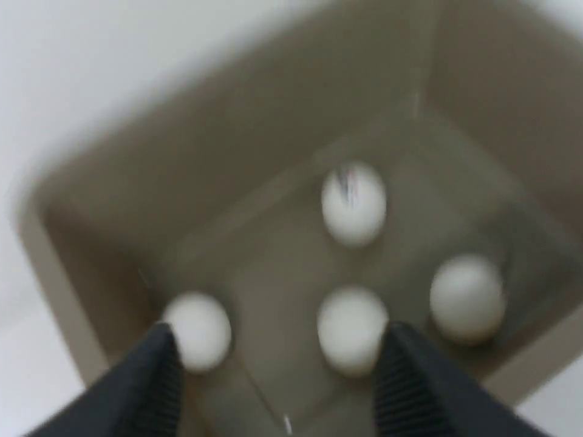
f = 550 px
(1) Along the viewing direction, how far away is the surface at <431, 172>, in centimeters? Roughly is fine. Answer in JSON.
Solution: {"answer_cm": 37}
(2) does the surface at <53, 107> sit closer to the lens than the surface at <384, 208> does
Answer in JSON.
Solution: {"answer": true}
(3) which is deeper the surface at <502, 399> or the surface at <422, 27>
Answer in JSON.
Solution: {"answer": "surface at <422, 27>"}
